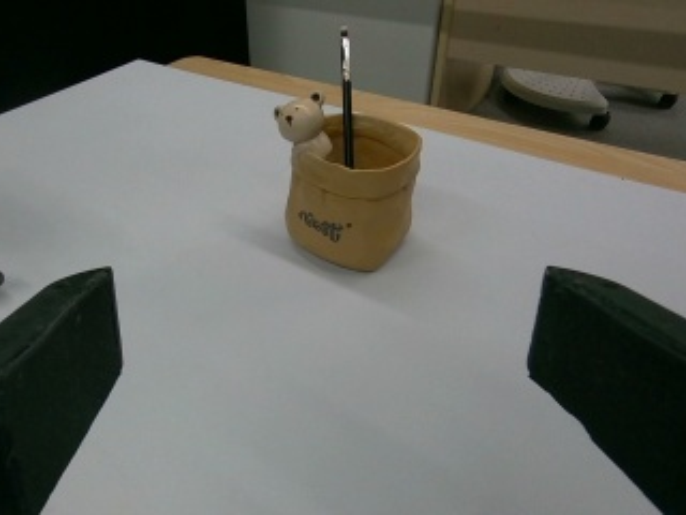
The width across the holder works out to 7 cm.
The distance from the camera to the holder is 26 cm.
